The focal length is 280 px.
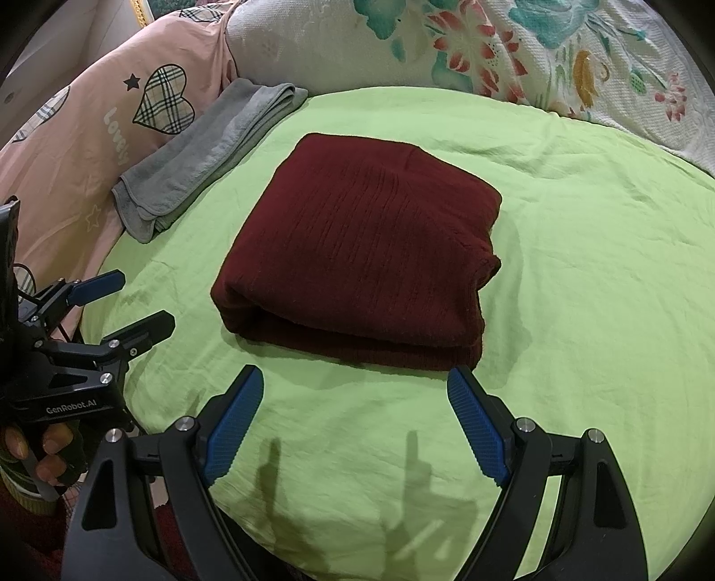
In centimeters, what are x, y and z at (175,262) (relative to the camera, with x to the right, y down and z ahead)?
(-26.0, -4.9, 33.7)

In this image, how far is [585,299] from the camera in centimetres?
18.6

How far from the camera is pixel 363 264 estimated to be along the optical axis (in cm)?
19.4

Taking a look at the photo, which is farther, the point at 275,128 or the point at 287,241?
the point at 275,128

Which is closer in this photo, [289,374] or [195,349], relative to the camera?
[289,374]

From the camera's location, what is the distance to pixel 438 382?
0.624 feet

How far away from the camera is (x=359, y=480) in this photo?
161 mm

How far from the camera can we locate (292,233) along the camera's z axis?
0.207 meters

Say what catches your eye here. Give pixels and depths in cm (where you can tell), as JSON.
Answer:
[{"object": "white floral quilt", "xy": [536, 53]}, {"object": "dark red knitted garment", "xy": [362, 250], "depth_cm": 19.8}, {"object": "green sheet", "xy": [581, 267], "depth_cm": 20.5}, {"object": "folded grey towel", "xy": [209, 151], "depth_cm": 45.9}]

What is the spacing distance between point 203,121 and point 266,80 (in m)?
0.199

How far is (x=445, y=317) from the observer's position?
0.178 metres

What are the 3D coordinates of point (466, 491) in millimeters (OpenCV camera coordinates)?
(74, 130, 140)

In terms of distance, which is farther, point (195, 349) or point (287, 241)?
point (195, 349)

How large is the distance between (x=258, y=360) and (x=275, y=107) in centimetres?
55.5

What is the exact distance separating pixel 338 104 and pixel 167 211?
40.1 centimetres

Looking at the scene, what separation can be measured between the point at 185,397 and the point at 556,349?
328 mm

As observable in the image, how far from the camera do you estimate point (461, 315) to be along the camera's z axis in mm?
174

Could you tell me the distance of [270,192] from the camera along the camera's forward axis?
0.259 meters
